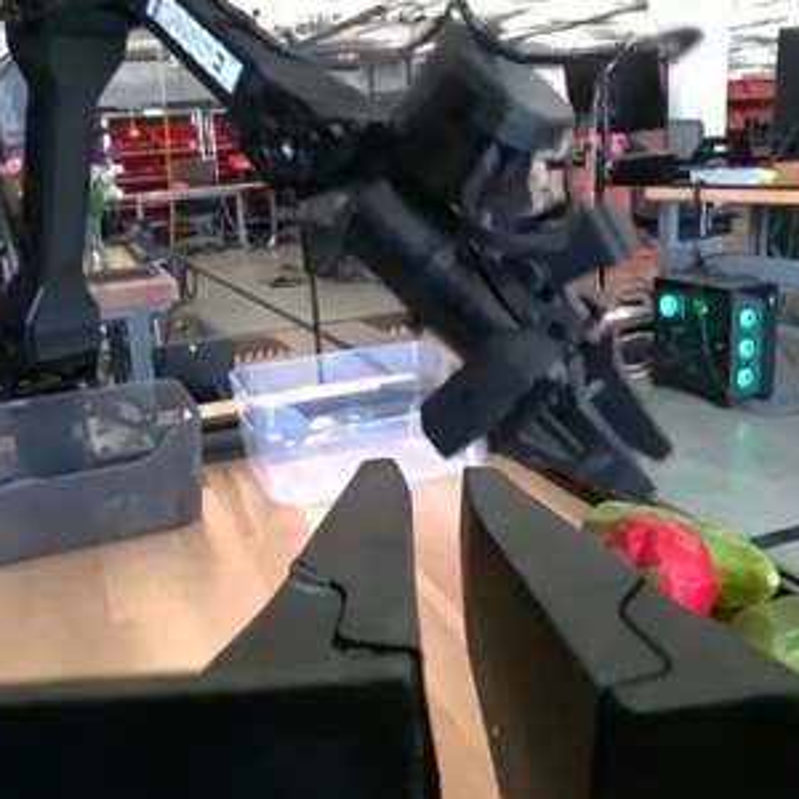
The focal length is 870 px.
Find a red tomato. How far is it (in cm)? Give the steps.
Position in the image: (664, 547)
Edges: (629, 519), (716, 593)
Size in the image = sqrt((716 - 629)^2 + (593 - 519)^2) = 114 px
Actual size ≈ 5.5 cm
Distance = focal length * actual size / size in the image = 870 * 5.5 / 114 = 42.0 cm
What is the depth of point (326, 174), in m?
0.464
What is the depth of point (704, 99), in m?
4.380
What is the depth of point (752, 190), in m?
3.552
